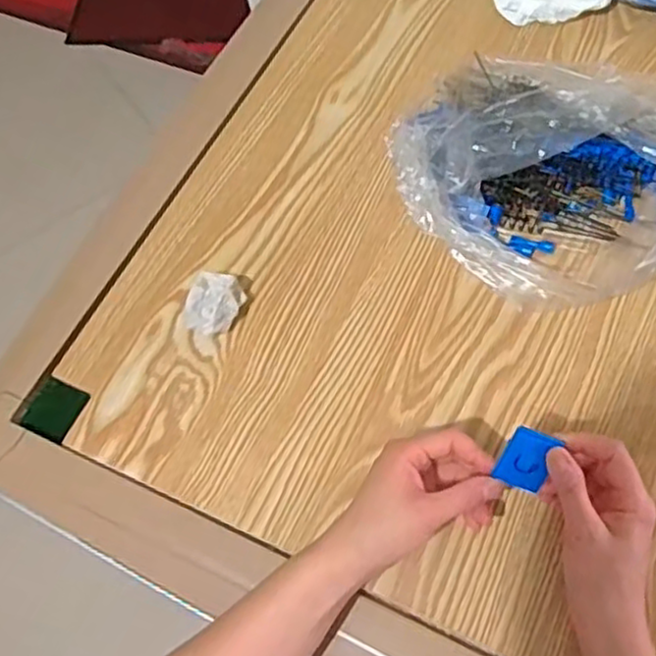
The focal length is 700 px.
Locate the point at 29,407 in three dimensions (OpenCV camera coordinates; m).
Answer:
(-0.234, 0.062, 0.619)

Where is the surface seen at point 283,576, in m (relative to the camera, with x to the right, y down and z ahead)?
(-0.024, 0.155, 0.455)

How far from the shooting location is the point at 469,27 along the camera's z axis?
2.219 feet

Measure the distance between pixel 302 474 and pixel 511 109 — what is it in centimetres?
33.9

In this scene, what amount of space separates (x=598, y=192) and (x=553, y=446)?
0.250 m

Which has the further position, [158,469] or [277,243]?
[277,243]

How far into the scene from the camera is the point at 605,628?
399mm

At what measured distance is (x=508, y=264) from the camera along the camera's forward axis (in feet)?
1.747

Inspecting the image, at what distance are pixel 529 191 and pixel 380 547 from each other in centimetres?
32.0

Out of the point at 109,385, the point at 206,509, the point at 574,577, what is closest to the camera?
the point at 574,577

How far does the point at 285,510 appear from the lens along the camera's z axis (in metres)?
0.528

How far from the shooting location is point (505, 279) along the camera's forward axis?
21.13 inches

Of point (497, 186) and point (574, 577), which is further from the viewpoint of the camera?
point (497, 186)

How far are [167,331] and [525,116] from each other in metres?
0.346

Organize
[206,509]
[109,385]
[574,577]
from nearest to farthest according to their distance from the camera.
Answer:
[574,577], [206,509], [109,385]

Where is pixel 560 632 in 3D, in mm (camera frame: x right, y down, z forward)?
(156, 203, 454)

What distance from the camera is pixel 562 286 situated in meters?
0.550

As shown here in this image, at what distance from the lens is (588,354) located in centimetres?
52.4

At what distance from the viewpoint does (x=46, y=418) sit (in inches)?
23.66

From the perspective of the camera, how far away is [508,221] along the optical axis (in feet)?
1.888

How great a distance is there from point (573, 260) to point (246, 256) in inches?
10.93

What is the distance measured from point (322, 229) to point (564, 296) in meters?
0.216

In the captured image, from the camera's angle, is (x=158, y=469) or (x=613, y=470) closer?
(x=613, y=470)
